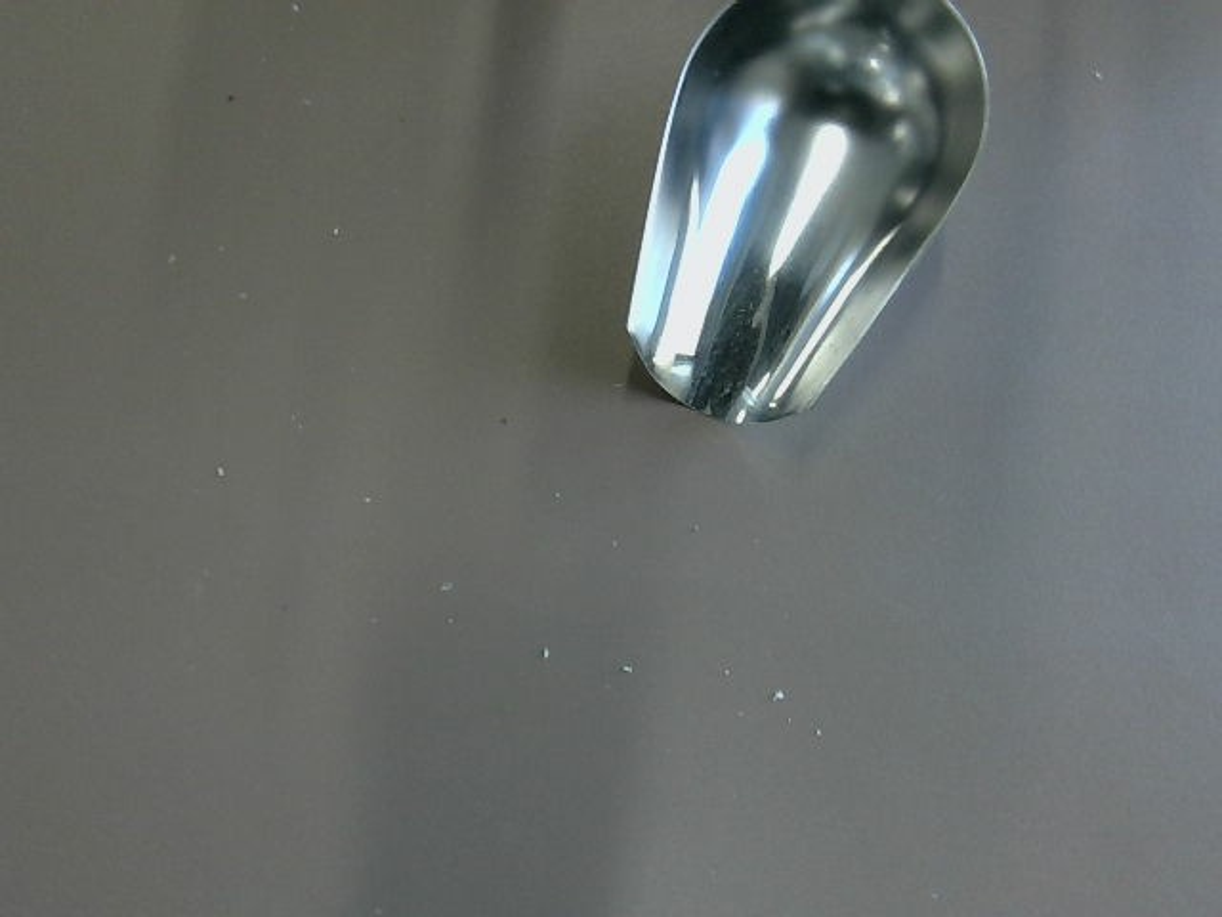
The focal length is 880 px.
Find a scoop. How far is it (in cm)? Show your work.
Position in the image: (825, 132)
Edge pixels: (659, 167), (933, 235)
Size in pixels = sqrt((933 - 659)^2 + (235 - 167)^2) = 282 px
Actual size: about 9.0 cm
Distance from the camera = focal length * actual size / size in pixels = 880 * 9.0 / 282 = 28.1 cm
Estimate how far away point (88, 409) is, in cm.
33.2
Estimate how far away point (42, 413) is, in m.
0.333
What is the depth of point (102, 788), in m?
0.317
